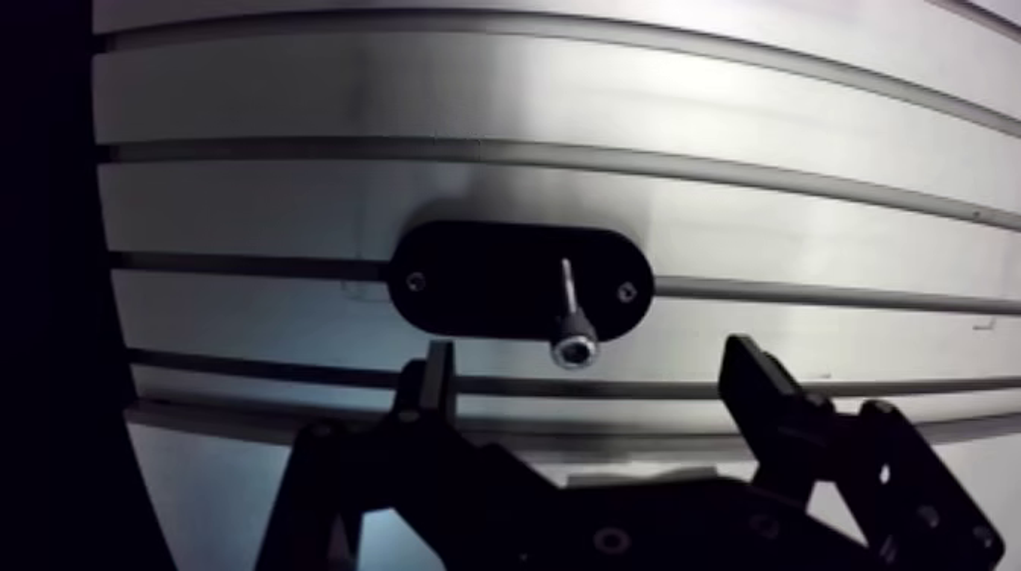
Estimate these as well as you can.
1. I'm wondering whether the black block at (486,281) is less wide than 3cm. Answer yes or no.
No
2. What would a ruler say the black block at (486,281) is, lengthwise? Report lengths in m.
Approx. 0.106m
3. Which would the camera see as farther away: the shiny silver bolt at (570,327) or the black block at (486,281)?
The black block
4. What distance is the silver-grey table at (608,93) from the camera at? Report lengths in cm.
Approx. 20.7cm
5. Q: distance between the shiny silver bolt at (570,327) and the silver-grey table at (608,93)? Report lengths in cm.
Approx. 9.0cm
